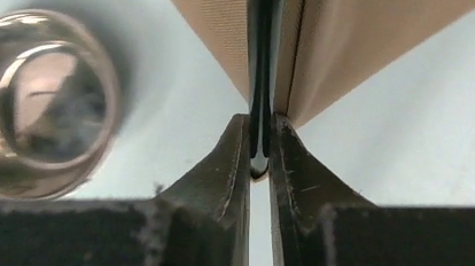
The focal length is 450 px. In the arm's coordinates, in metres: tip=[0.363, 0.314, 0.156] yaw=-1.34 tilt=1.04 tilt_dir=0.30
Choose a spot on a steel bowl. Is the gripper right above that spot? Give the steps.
Steel bowl: at (28, 110)
Where the gripper would land: (286, 131)
Gap right in the picture ~ -0.176 m
Gap up in the picture ~ 0.014 m
Picture right, in the arm's axes = (cos(yaw), sin(yaw)) = (cos(-1.34), sin(-1.34)) = (0.229, -0.973)
Picture up, in the arm's axes = (-sin(yaw), cos(yaw)) = (0.973, 0.229)
Move = gap right * picture right + gap up * picture up = -0.176 * (0.229, -0.973) + 0.014 * (0.973, 0.229) = (-0.027, 0.174) m
Goal = tip + move = (0.363, 0.314) + (-0.027, 0.174) = (0.336, 0.488) m
Distance to move = sqrt((-0.027)**2 + 0.174**2) = 0.176 m
Lined up (within 0.02 m)? 0.176 >= 0.02, so no
